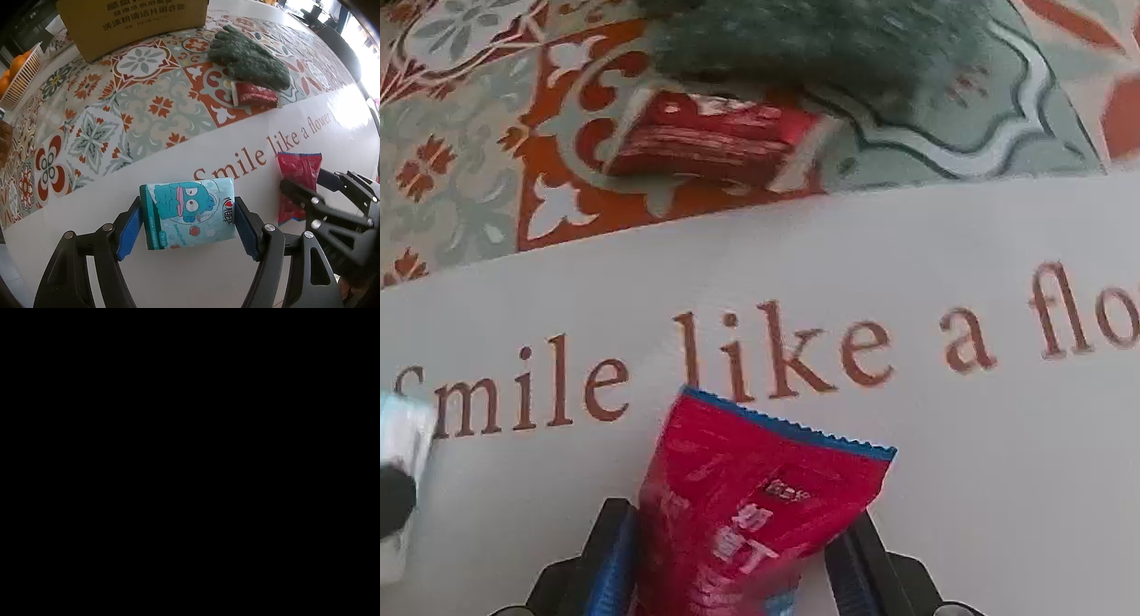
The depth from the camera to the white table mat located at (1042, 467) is 122 mm.
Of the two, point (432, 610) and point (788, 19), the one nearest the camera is point (432, 610).
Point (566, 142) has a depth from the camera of 176 mm.
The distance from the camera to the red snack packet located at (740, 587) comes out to 91 mm.
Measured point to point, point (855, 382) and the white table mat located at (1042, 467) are 52 mm apart.
